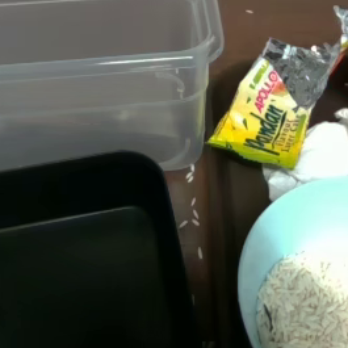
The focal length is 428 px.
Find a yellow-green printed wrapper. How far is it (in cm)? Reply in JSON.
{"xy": [276, 104], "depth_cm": 29.5}
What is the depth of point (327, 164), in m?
0.262
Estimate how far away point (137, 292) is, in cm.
22.5
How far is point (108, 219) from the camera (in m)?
0.255
